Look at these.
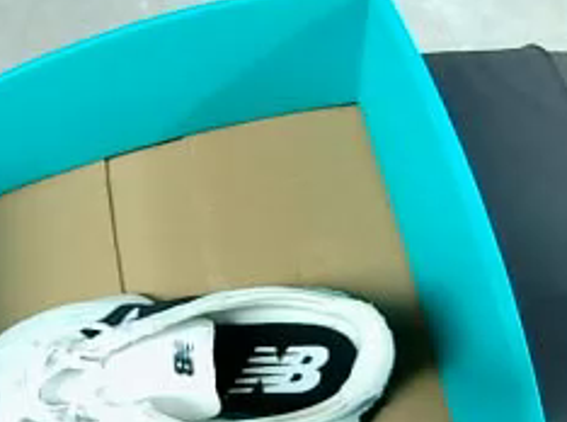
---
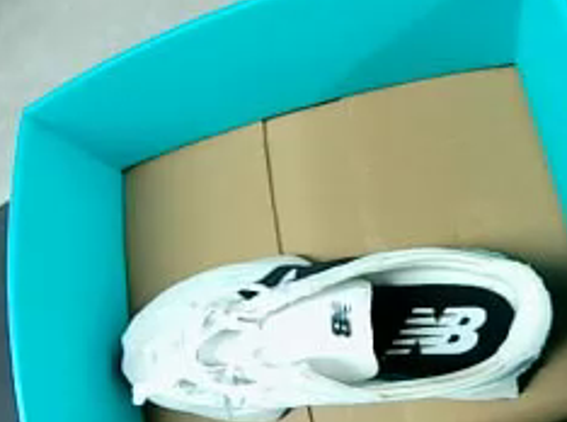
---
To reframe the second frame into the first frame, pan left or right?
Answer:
Right.
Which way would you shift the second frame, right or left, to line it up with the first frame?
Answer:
Left.
